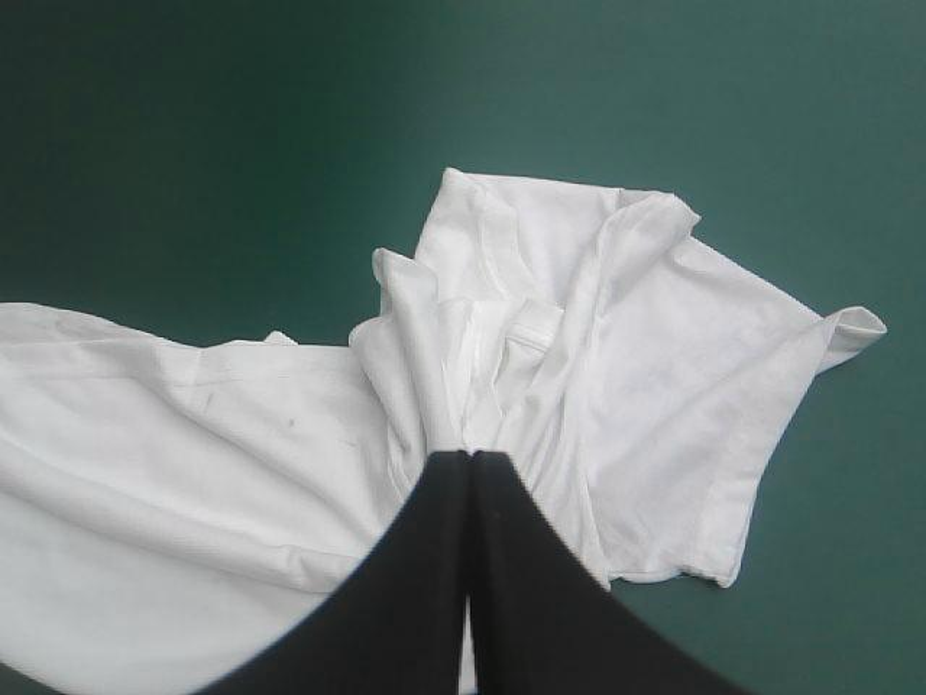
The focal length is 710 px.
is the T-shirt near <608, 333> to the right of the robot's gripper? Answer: yep
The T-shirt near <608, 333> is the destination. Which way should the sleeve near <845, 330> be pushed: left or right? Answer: left
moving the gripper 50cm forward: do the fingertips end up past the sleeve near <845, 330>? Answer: yep
